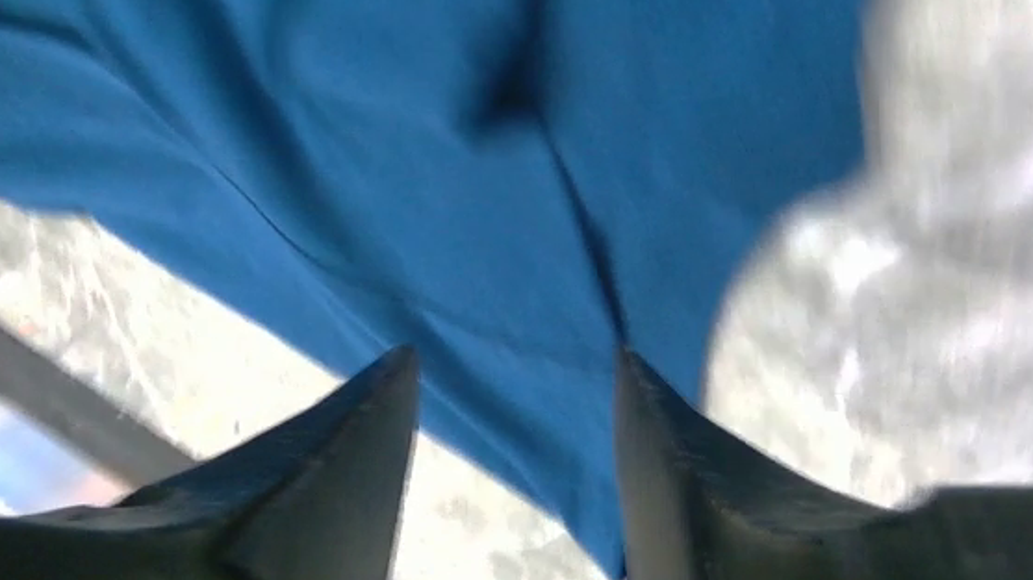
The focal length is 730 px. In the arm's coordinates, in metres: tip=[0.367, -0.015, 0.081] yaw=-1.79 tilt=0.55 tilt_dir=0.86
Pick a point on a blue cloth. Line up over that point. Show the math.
Blue cloth: pixel (471, 97)
Going straight down, the gripper lands at: (632, 223)
Offset right in the picture ≈ -0.044 m
Offset up in the picture ≈ 0.029 m
Picture right, in the arm's axes = (cos(yaw), sin(yaw)) = (cos(-1.79), sin(-1.79)) = (-0.217, -0.976)
Picture up, in the arm's axes = (-sin(yaw), cos(yaw)) = (0.976, -0.217)
Move = offset right * picture right + offset up * picture up = -0.044 * (-0.217, -0.976) + 0.029 * (0.976, -0.217) = (0.038, 0.037) m
Goal = tip + move = (0.367, -0.015) + (0.038, 0.037) = (0.405, 0.022) m
Distance to move = sqrt(0.038^2 + 0.037^2) = 0.053 m
Lined up before moving (within 0.02 m)? 0.053 >= 0.02, so no
